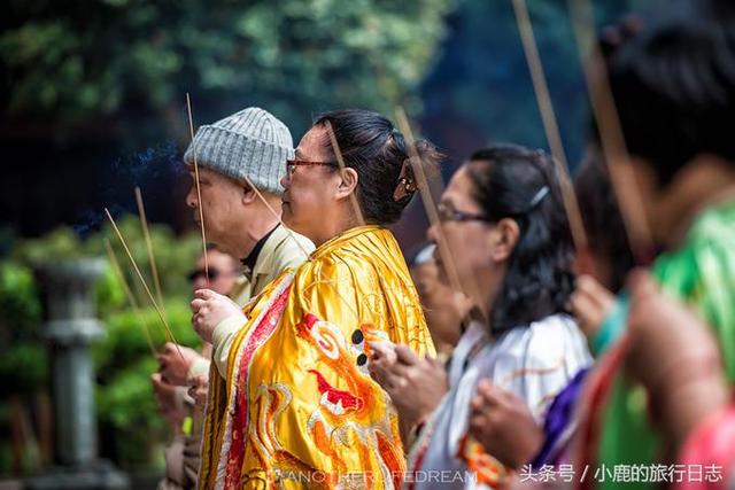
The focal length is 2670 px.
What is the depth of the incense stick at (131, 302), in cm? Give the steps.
Opposite edges: (104, 239), (156, 354)
True size ≈ 38.7 cm
Size in pixels = √((156 − 104)² + (354 − 239)²) = 126 px
Distance = focal length × true size ÷ size in pixels = 2670 × 38.7 ÷ 126 = 820.1 cm
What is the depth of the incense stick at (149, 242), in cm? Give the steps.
Opposite edges: (137, 185), (165, 316)
True size ≈ 37.4 cm
Size in pixels = √((165 − 137)² + (316 − 185)²) = 134 px
Distance = focal length × true size ÷ size in pixels = 2670 × 37.4 ÷ 134 = 745.2 cm
